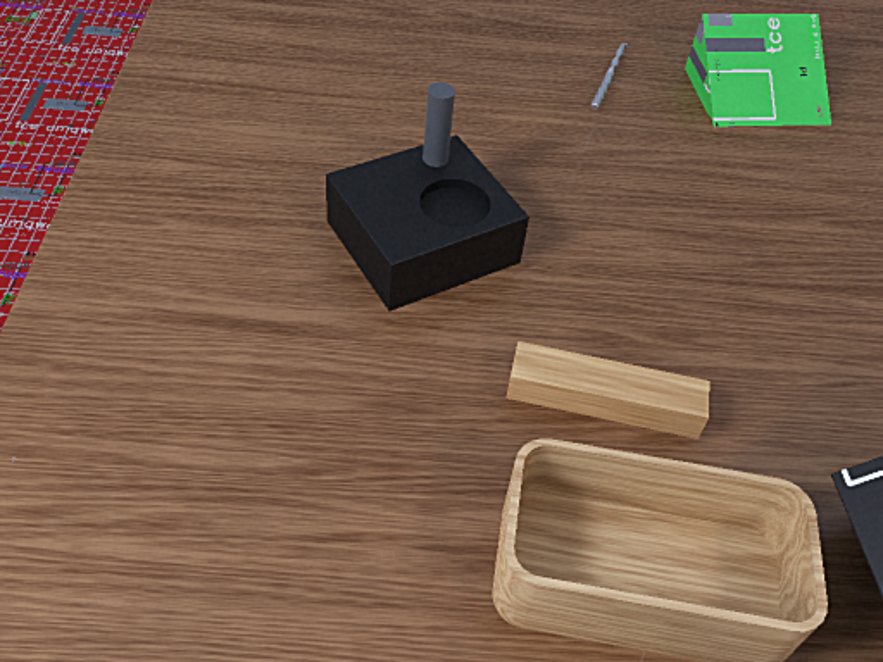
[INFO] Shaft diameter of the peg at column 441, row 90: 13 mm
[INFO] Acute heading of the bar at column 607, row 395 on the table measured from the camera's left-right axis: 12 degrees
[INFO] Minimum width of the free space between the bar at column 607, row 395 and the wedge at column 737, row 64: 205 mm
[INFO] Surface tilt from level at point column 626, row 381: 0 degrees
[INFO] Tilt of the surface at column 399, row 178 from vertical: 90 degrees
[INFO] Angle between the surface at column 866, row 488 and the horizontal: 37 degrees
